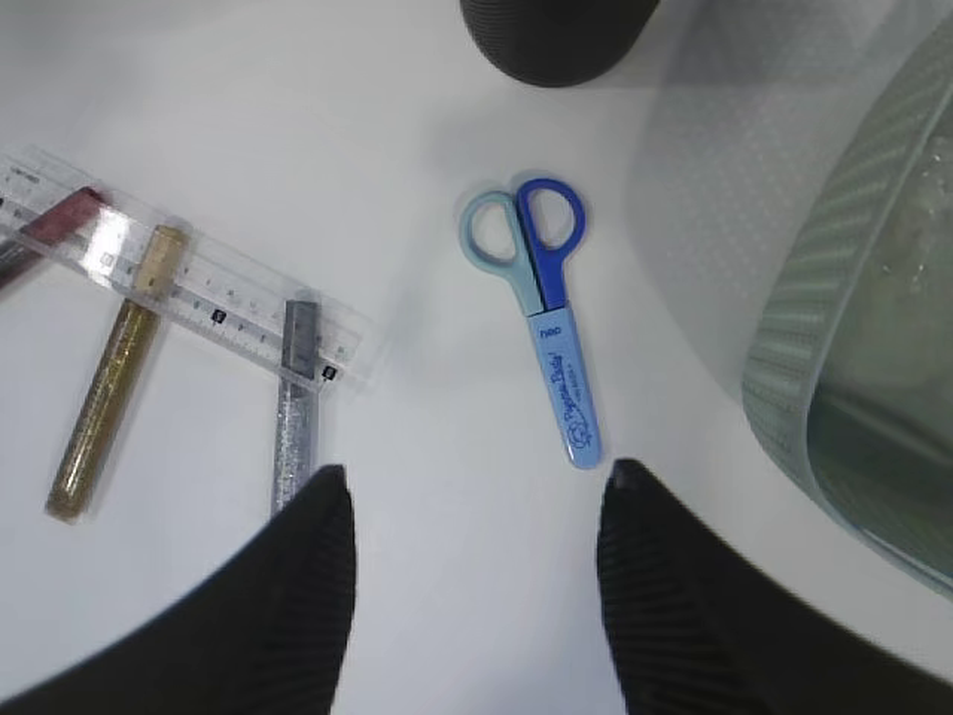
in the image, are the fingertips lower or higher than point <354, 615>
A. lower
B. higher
B.
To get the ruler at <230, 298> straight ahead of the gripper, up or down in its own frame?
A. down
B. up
A.
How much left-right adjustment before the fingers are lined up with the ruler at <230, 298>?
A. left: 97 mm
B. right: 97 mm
A.
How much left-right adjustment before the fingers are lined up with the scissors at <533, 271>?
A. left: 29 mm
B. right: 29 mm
B.
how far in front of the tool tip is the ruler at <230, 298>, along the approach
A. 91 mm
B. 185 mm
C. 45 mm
B.
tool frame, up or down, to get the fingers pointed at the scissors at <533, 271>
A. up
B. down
B.
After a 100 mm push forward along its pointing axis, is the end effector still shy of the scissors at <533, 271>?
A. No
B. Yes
B.
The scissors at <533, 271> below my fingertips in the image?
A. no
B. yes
A.
